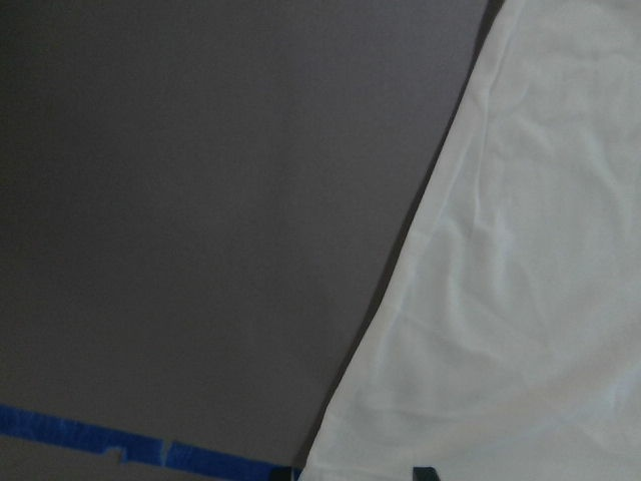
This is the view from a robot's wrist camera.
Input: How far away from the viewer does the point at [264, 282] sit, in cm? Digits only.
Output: 17.2
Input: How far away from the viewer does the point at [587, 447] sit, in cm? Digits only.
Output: 21.9
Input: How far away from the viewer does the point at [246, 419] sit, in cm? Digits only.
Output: 17.6
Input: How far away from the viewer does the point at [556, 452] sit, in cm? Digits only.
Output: 21.5
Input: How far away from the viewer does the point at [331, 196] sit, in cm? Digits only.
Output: 17.5
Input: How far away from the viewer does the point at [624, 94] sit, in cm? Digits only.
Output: 20.3
